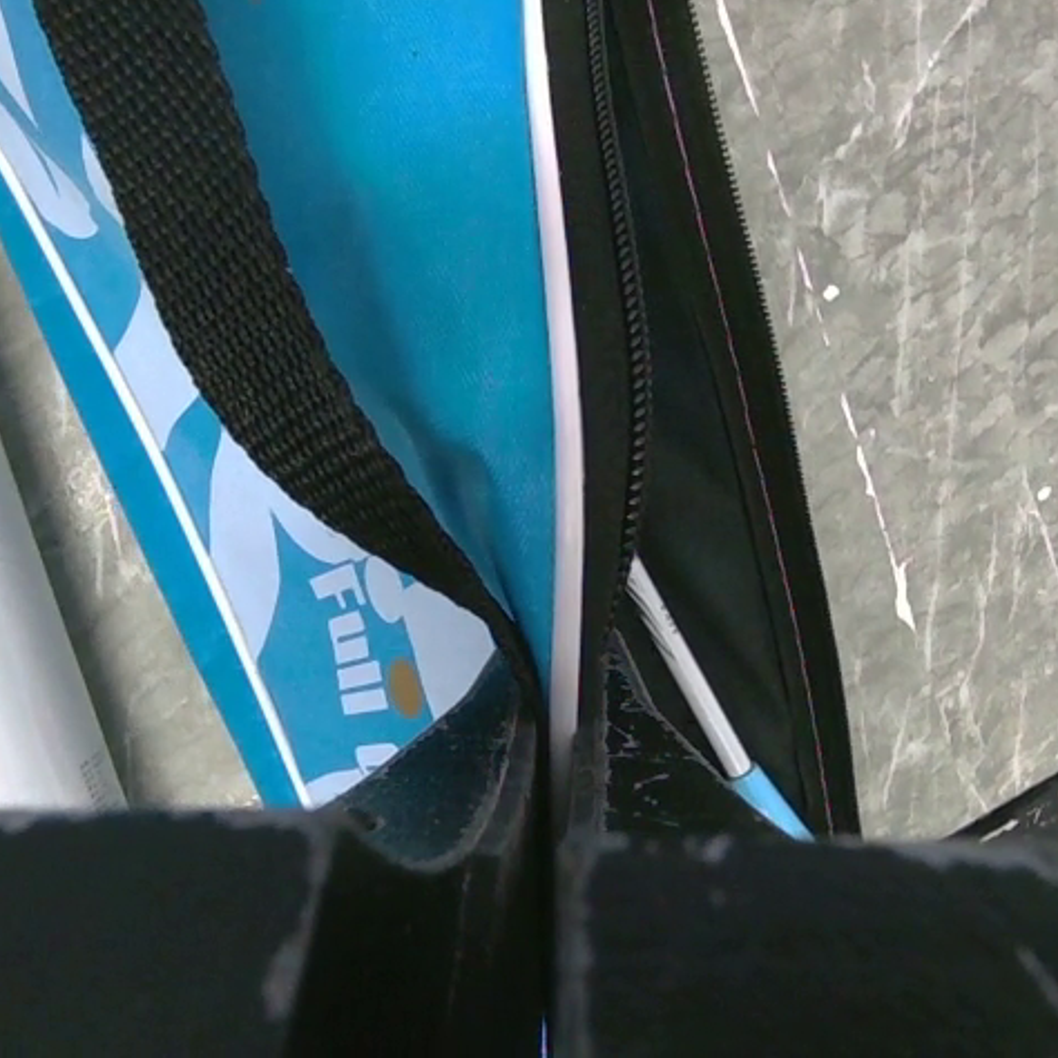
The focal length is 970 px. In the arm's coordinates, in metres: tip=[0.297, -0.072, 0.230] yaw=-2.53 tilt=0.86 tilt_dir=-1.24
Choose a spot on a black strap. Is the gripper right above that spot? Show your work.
Black strap: at (135, 52)
Going straight down, the gripper lands at: (421, 534)
Offset right in the picture ≈ -0.059 m
Offset up in the picture ≈ 0.079 m
Picture right, in the arm's axes = (cos(yaw), sin(yaw)) = (cos(-2.53), sin(-2.53)) = (-0.819, -0.574)
Picture up, in the arm's axes = (-sin(yaw), cos(yaw)) = (0.574, -0.819)
Move = offset right × picture right + offset up × picture up = -0.059 × (-0.819, -0.574) + 0.079 × (0.574, -0.819) = (0.094, -0.031) m
New position = tip + move = (0.297, -0.072) + (0.094, -0.031) = (0.391, -0.103) m
Length of the move = √(0.094² + (-0.031)²) = 0.099 m
Lined up (within 0.02 m)? 0.099 ≥ 0.02, so no
